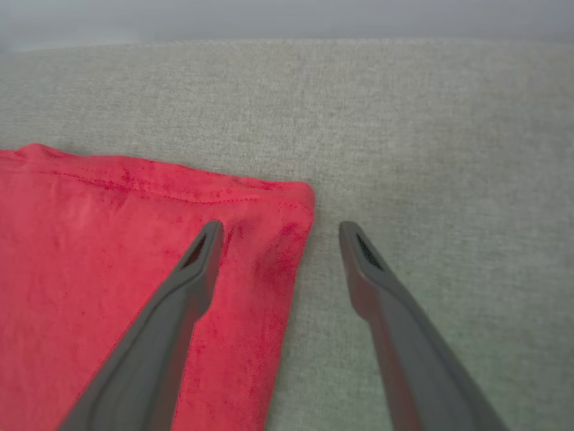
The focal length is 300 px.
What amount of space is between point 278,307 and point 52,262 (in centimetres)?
13.7

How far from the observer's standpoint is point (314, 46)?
7.12 inches

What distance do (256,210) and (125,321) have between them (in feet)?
0.297

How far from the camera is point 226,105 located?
185mm

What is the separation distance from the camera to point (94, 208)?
166 millimetres

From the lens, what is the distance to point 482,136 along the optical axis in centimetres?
15.7

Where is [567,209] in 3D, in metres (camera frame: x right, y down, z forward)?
(0.137, -0.003, 0.142)

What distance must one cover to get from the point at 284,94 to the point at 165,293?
14.7cm

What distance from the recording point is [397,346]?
0.066m

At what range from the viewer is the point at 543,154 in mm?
150

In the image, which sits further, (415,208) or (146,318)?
(415,208)

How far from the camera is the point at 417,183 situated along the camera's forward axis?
154 mm

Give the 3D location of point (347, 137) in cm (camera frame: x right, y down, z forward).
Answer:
(3.5, -4.5, 16.7)

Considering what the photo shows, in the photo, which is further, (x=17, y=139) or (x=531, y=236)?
(x=17, y=139)

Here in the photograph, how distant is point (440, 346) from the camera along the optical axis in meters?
0.065

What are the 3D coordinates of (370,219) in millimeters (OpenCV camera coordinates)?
(43, 2, 151)

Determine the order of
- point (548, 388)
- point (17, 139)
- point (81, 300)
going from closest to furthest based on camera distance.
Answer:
1. point (548, 388)
2. point (81, 300)
3. point (17, 139)

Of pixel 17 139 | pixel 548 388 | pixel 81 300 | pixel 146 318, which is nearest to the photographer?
pixel 146 318

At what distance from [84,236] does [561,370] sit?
0.246 meters

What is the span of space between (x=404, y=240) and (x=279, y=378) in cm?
8.9

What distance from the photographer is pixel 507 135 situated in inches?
6.11

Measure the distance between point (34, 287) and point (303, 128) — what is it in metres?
0.184

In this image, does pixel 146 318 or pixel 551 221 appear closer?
pixel 146 318
